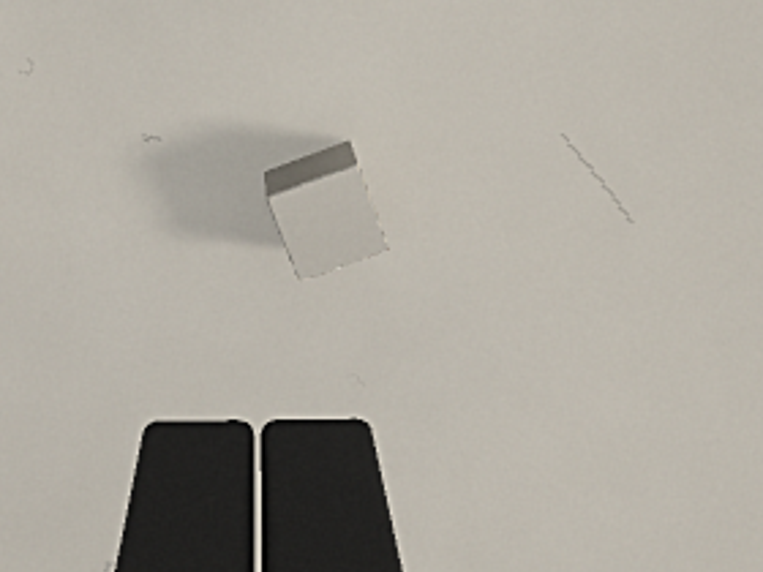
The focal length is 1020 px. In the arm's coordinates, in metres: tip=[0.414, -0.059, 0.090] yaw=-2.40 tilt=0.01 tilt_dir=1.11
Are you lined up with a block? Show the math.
Block: pixel (325, 211)
Spot straight below the gripper: (259, 264)
Error right in the picture ≈ 0.011 m
Error up in the picture ≈ 0.016 m
Picture right, in the arm's axes = (cos(yaw), sin(yaw)) = (cos(-2.40), sin(-2.40)) = (-0.737, -0.675)
Picture up, in the arm's axes = (-sin(yaw), cos(yaw)) = (0.675, -0.737)
Move = error right × picture right + error up × picture up = 0.011 × (-0.737, -0.675) + 0.016 × (0.675, -0.737) = (0.003, -0.019) m
New position = tip + move = (0.414, -0.059) + (0.003, -0.019) = (0.417, -0.078) m
Length of the move = √(0.003² + (-0.019)²) = 0.019 m
Lined up (within 0.02 m)? 0.019 < 0.02, so yes
